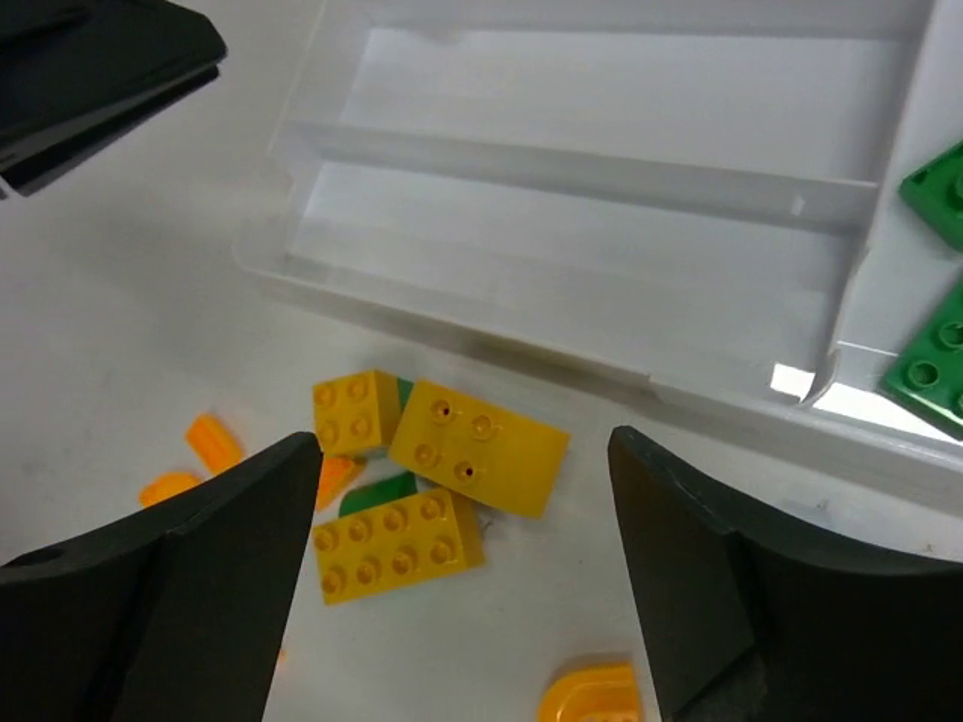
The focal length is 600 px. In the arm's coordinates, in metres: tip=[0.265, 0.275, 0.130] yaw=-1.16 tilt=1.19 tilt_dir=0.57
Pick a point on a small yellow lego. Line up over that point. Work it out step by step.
Small yellow lego: at (479, 450)
Spot straight below the gripper: (529, 464)
Offset right in the picture ≈ -0.015 m
Offset up in the picture ≈ 0.005 m
Picture right, in the arm's axes = (cos(yaw), sin(yaw)) = (cos(-1.16), sin(-1.16)) = (0.399, -0.917)
Picture up, in the arm's axes = (-sin(yaw), cos(yaw)) = (0.917, 0.399)
Move = offset right × picture right + offset up × picture up = -0.015 × (0.399, -0.917) + 0.005 × (0.917, 0.399) = (-0.001, 0.016) m
Goal = tip + move = (0.265, 0.275) + (-0.001, 0.016) = (0.264, 0.291) m
Distance to move = √((-0.001)² + 0.016²) = 0.016 m
Lined up before the move (within 0.02 m)? 0.016 < 0.02, so yes
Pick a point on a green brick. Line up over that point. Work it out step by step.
Green brick: at (924, 379)
Spot straight below the gripper: (529, 464)
Offset right in the picture ≈ 0.125 m
Offset up in the picture ≈ 0.024 m
Picture right, in the arm's axes = (cos(yaw), sin(yaw)) = (cos(-1.16), sin(-1.16)) = (0.399, -0.917)
Picture up, in the arm's axes = (-sin(yaw), cos(yaw)) = (0.917, 0.399)
Move = offset right × picture right + offset up × picture up = 0.125 × (0.399, -0.917) + 0.024 × (0.917, 0.399) = (0.072, -0.105) m
Goal = tip + move = (0.265, 0.275) + (0.072, -0.105) = (0.337, 0.170) m
Distance to move = √(0.072² + (-0.105)²) = 0.127 m
Lined up before the move (within 0.02 m)? 0.127 ≥ 0.02, so no
